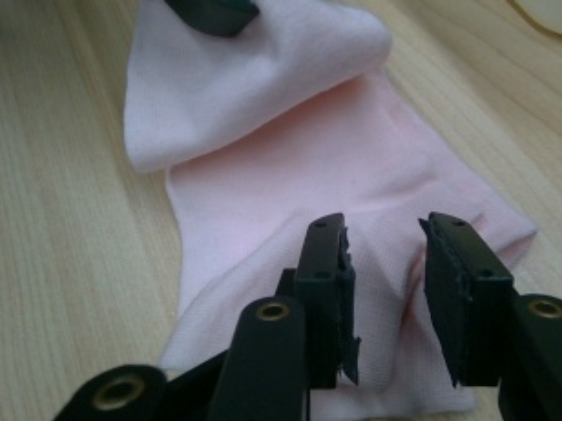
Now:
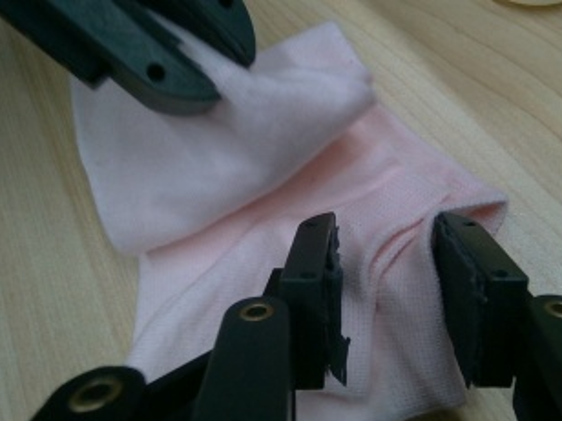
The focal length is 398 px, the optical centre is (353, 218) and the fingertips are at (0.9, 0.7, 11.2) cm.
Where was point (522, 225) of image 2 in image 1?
[556, 243]
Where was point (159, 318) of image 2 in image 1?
[201, 300]
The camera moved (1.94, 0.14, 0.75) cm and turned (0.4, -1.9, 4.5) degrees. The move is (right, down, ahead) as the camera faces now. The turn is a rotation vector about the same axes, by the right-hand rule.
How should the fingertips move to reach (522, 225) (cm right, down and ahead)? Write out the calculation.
Match in image 1: (556, 243)
Lens distortion: small
With the camera's turn undone = (556, 243) rotated by (-0.4, 1.9, -4.5) degrees = (574, 229)
Parallax in x = 574 - 522 = 52 px
Pixels from centre = 574 - 353 = 221 px
Depth = (focal length · move right - pixels from centre · move ahead) / parallax = (398 · 1.94 - 221 · 0.75) / 52 = (772.12 - 165.75) / 52 = 606.37 / 52 = 11.7 cm
Right of the camera = (x - centre x) · depth / focal length = (522 - 353) · 11.7 / 398 = 5.0 cm
Down from the camera = (y - centre y) · depth / focal length = (225 - 218) · 11.7 / 398 = 0.2 cm
Offset = (right, down, depth) - fingertips = (5.0, 0.2, 11.7) - (0.9, 0.7, 11.2) = (4.1, -0.5, 0.5) cm
Between the fingers? maybe
